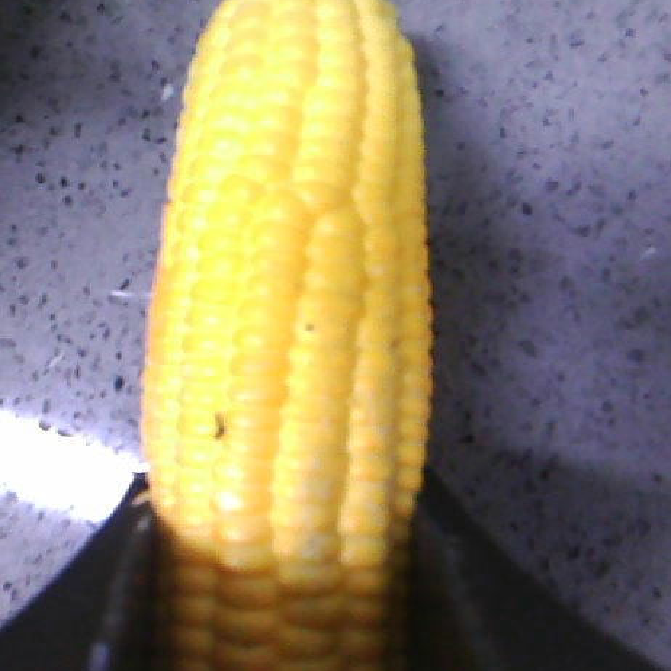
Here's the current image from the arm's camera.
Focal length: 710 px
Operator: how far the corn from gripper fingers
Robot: Roughly 3.0 centimetres.
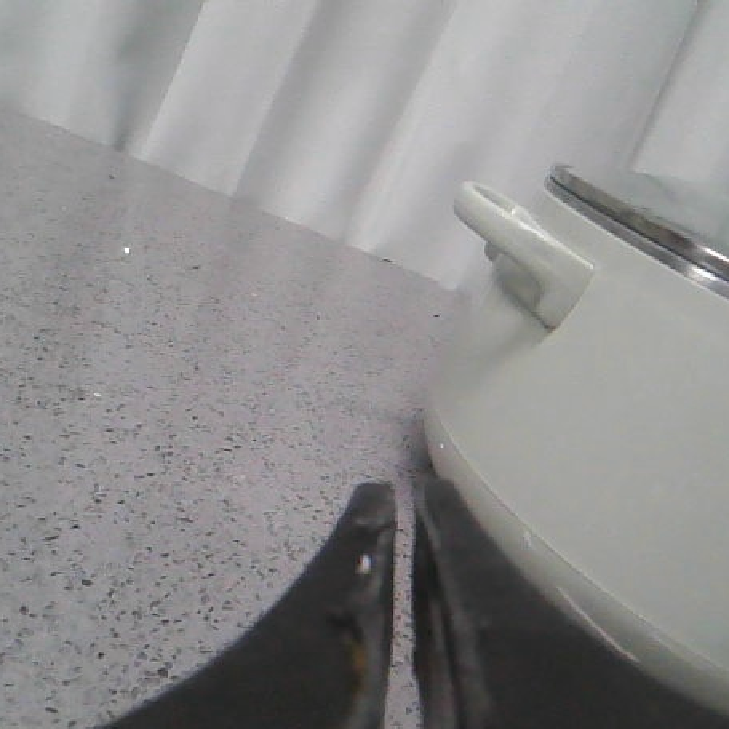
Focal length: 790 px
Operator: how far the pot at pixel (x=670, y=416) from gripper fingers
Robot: Roughly 15.4 centimetres.
